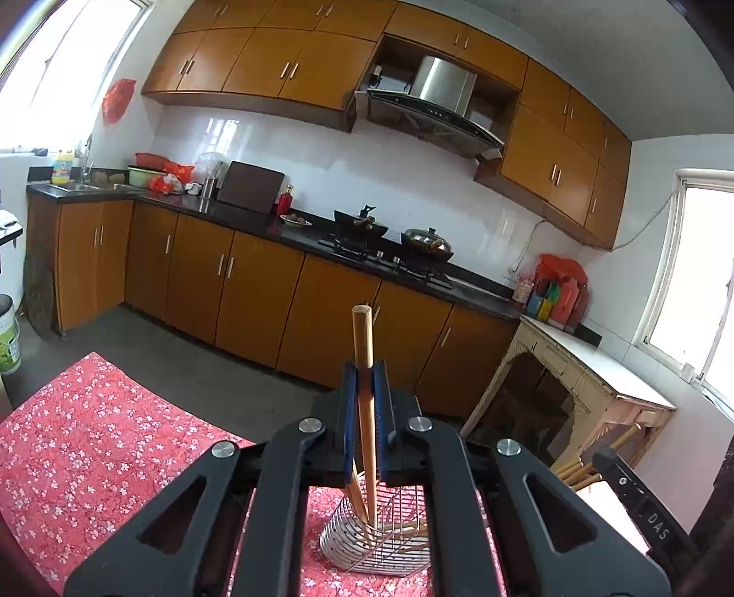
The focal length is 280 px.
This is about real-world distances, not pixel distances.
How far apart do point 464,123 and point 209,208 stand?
1.471 meters

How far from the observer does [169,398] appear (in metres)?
0.987

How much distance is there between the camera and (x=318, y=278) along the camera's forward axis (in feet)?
4.320

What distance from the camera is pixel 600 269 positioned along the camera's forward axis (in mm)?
1576

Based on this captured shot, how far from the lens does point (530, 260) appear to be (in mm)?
1864

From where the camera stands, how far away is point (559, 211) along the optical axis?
1.427m

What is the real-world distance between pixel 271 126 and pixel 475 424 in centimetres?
231.7

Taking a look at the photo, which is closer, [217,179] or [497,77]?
[497,77]

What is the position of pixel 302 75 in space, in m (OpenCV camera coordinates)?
(-0.358, -1.241, 1.188)

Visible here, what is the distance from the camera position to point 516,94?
1.232 m

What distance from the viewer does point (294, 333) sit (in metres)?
1.400

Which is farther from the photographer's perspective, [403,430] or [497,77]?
[497,77]

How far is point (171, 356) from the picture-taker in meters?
1.241

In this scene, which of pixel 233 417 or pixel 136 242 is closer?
pixel 233 417

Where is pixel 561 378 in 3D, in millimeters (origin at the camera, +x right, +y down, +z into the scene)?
(779, 318, 904)

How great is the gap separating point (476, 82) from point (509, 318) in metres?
1.500

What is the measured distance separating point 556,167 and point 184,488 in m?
1.969
